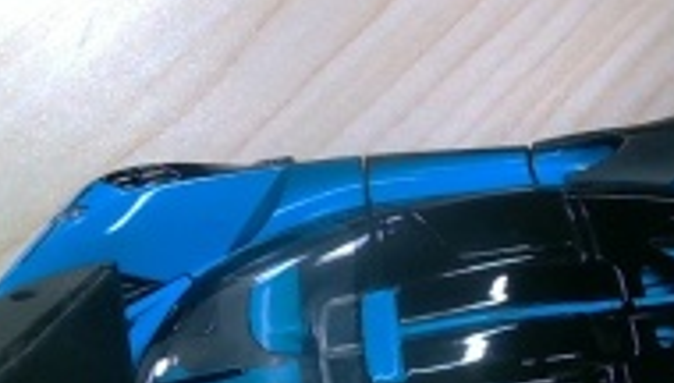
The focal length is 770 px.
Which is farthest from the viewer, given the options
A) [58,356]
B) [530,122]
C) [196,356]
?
[530,122]

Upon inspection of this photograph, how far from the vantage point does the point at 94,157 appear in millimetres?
145

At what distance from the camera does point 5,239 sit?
0.14 metres

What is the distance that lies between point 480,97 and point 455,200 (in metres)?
0.05

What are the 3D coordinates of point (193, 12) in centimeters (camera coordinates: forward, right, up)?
(16.1, -2.8, 3.6)

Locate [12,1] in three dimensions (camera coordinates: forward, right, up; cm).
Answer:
(16.5, -6.4, 3.8)

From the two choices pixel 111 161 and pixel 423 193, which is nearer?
pixel 423 193

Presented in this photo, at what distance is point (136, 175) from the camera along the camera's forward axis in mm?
110

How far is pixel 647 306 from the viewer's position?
8.6cm

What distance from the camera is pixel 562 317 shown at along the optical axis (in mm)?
85

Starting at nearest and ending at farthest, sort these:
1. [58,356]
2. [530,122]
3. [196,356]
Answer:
1. [58,356]
2. [196,356]
3. [530,122]

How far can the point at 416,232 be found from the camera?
0.10 metres

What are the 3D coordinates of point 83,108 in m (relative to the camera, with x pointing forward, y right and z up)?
(0.150, -0.046, 0.015)

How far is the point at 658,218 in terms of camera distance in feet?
0.31

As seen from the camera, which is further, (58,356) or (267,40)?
(267,40)

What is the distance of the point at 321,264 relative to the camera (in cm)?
10.1

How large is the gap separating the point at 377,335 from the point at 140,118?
0.261ft

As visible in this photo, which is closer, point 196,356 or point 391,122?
point 196,356

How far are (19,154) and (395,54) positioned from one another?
71 mm

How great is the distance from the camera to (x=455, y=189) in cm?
10.7

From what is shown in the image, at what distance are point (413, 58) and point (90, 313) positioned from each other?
0.09 m
